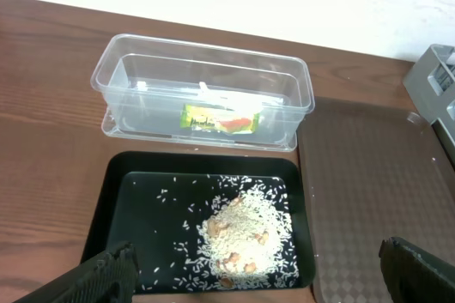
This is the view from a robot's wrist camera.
### right of the claw: the black tray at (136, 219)? True or false?
False.

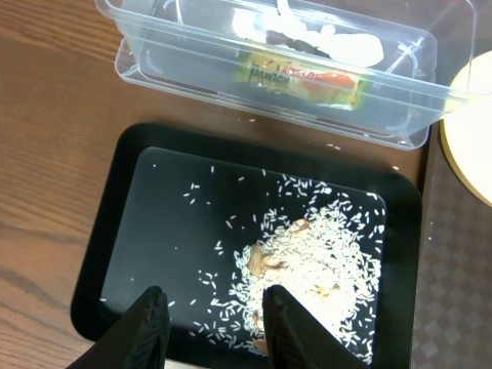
### right of the claw: the black tray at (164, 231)? True or false?
False.

